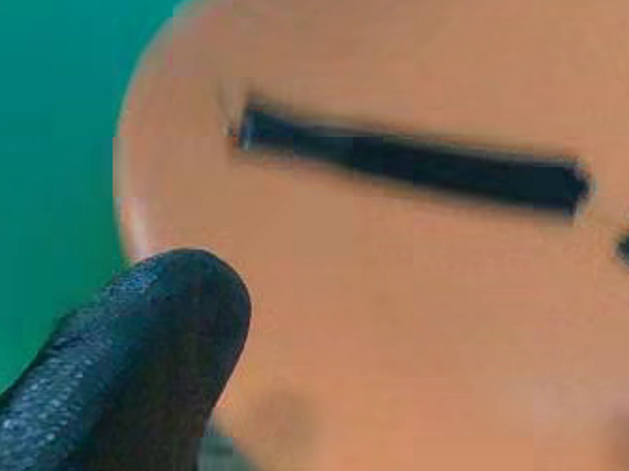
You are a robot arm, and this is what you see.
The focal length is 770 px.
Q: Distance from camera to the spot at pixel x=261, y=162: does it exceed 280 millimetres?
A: No.
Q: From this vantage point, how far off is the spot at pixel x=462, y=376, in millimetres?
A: Close to 160 millimetres.
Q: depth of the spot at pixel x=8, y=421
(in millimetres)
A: The camera is 67 millimetres from the spot at pixel x=8, y=421.
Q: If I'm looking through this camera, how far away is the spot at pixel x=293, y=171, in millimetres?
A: Looks like 198 millimetres.
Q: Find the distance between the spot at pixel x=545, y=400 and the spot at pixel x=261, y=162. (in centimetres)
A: Estimated: 9.2 centimetres.
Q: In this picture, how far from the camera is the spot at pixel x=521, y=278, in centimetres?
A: 17.5 centimetres, roughly.
